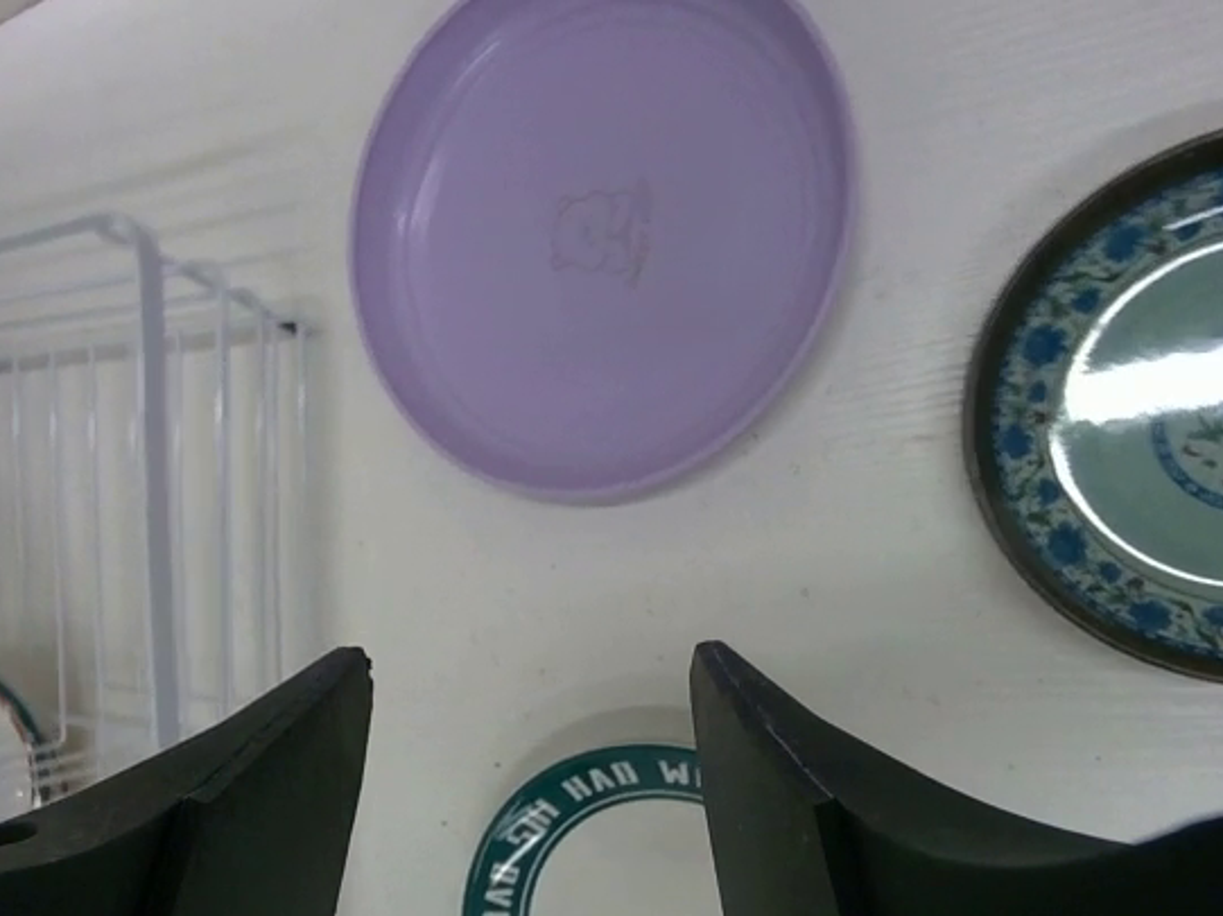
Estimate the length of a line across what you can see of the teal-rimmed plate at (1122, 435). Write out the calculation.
True span ≈ 13.3 cm
Edge pixels: (1122, 177), (1122, 647)
Span in pixels = 647 - 177 = 470 px
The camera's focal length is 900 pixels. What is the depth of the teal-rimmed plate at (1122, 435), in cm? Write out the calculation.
Distance from the camera = focal length · true span / span in pixels = 900 · 13.3 / 470 = 25.5 cm
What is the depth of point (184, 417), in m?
0.44
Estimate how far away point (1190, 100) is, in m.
0.26
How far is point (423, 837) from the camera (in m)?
0.39
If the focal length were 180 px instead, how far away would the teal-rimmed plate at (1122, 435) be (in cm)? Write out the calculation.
Distance from the camera = focal length · true span / span in pixels = 180 · 13.3 / 470 = 5.1 cm
